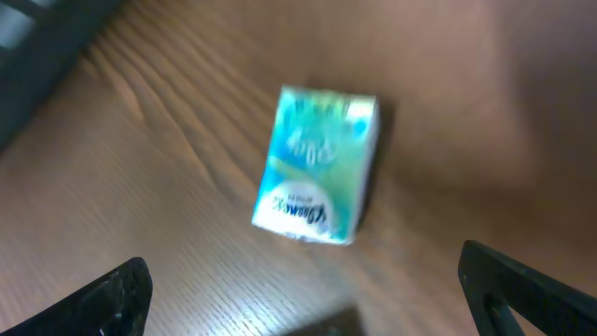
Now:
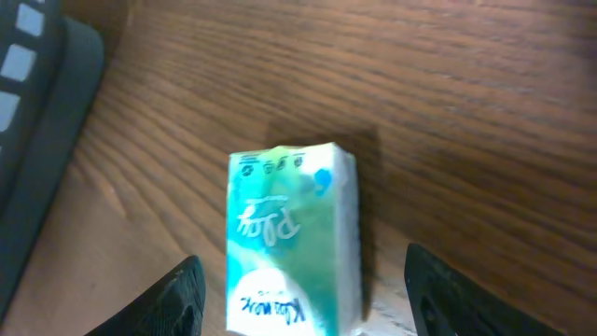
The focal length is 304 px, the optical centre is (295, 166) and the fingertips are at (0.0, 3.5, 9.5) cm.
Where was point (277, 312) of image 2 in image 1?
[302, 213]
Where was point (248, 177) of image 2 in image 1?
[298, 112]
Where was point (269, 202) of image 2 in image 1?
[314, 133]
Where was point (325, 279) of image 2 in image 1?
[346, 196]
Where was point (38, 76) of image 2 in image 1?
out of view
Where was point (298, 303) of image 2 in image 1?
[322, 209]
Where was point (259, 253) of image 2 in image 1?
[298, 168]
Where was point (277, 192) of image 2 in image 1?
[322, 128]
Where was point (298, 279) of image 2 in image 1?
[327, 192]
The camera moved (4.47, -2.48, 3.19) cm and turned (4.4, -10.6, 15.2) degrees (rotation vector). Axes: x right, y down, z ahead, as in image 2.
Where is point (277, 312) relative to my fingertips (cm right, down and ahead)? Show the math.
In image 1: (302, 213)
Lens distortion: small
Without the rotation = (302, 213) rotated by (-4.4, 10.6, -15.2) degrees = (375, 227)
Disparity in x = 375 - 277 = 98 px
Pixels from centre = 375 - 295 = 80 px
Depth = (focal length × move right - pixels from centre × move ahead) / disparity = (304 × 4.47 - 80 × 3.19) / 98 = (1358.88 - 255.2) / 98 = 1103.68 / 98 = 11.3 cm
Right of the camera = (x - centre x) × depth / focal length = (277 - 295) × 11.3 / 304 = -0.7 cm
Down from the camera = (y - centre y) × depth / focal length = (312 - 166) × 11.3 / 304 = 5.4 cm
From the fingertips = (right, down, depth) - fingertips = (-0.7, 5.4, 11.3) - (0.0, 3.5, 9.5) = (-0.7, 1.9, 1.8) cm
Between the fingers? no
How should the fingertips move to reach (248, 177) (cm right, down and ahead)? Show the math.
In image 1: (298, 112)
Lens distortion: small
Without the rotation = (298, 112) rotated by (-4.4, 10.6, -15.2) degrees = (343, 129)
Disparity in x = 343 - 248 = 95 px
Pixels from centre = 343 - 295 = 48 px
Depth = (focal length × move right - pixels from centre × move ahead) / disparity = (304 × 4.47 - 48 × 3.19) / 95 = (1358.88 - 153.12) / 95 = 1205.76 / 95 = 12.7 cm
Right of the camera = (x - centre x) × depth / focal length = (248 - 295) × 12.7 / 304 = -2.0 cm
Down from the camera = (y - centre y) × depth / focal length = (177 - 166) × 12.7 / 304 = 0.5 cm
From the fingertips = (right, down, depth) - fingertips = (-2.0, 0.5, 12.7) - (0.0, 3.5, 9.5) = (-2.0, -3.0, 3.2) cm
Between the fingers? no
